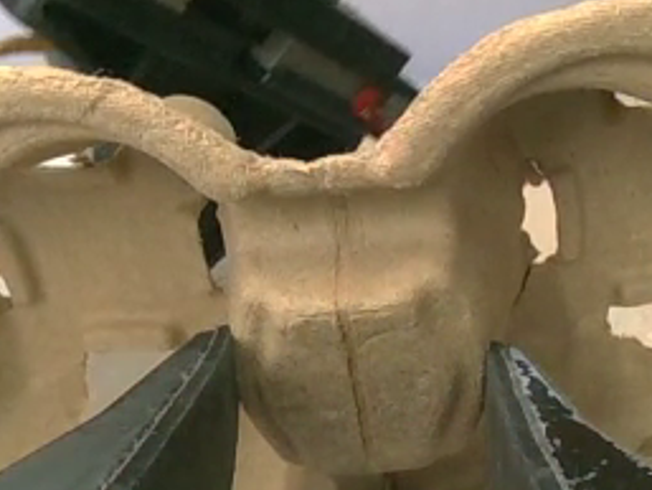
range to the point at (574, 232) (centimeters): 16
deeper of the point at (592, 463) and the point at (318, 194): point at (318, 194)
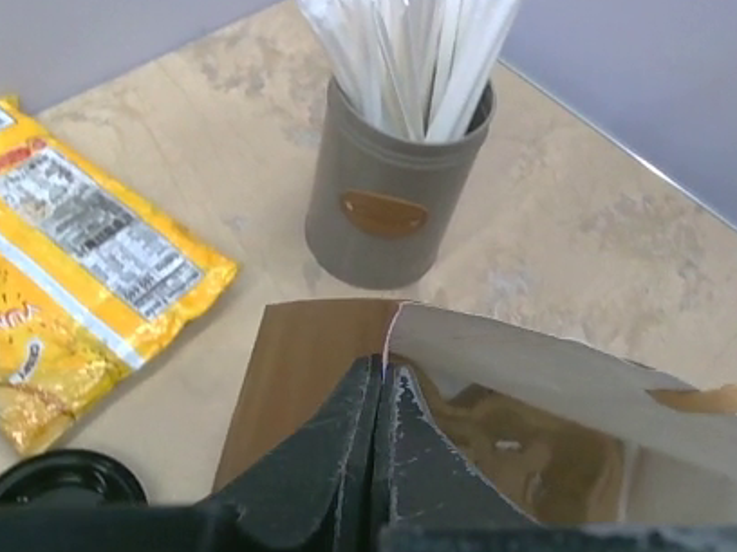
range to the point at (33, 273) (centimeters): 46
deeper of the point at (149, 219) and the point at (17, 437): point at (149, 219)
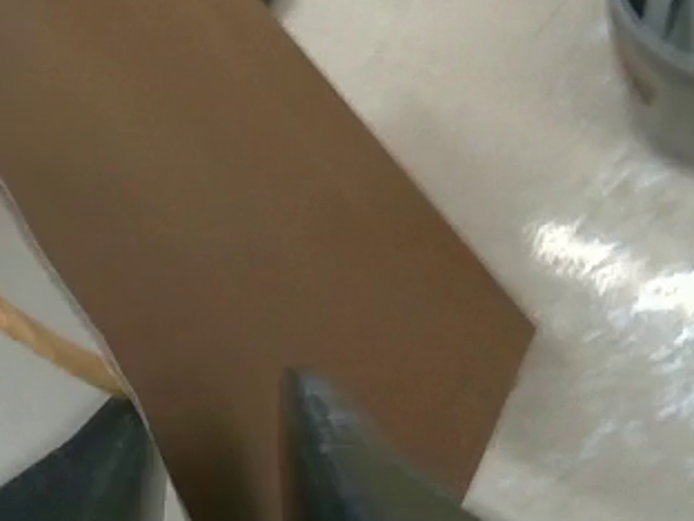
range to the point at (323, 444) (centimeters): 11
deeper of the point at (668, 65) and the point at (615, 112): point at (615, 112)
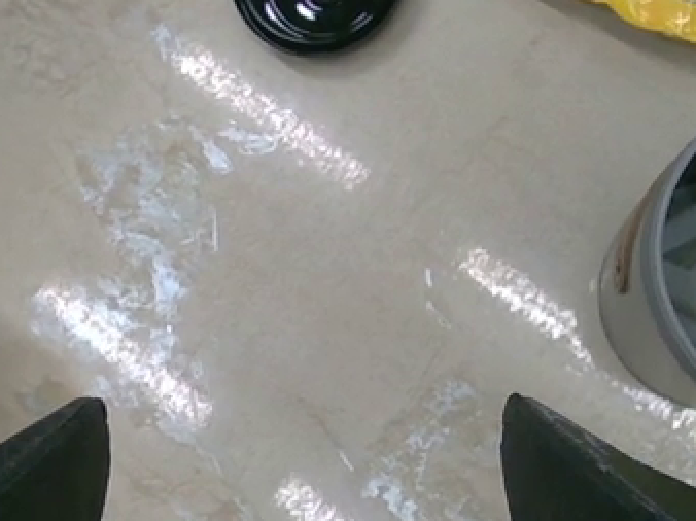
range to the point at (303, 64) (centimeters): 43
